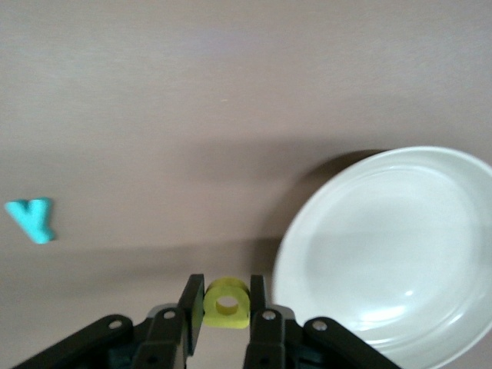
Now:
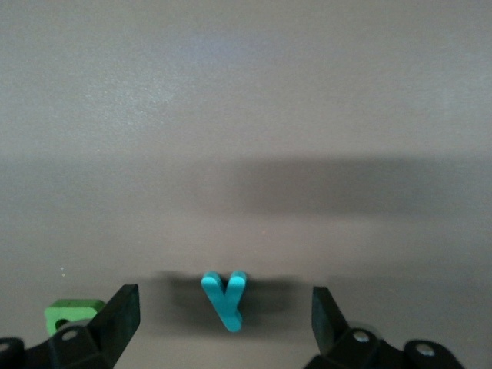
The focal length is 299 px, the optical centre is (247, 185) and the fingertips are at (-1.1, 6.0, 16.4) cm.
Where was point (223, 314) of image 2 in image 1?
[28, 230]
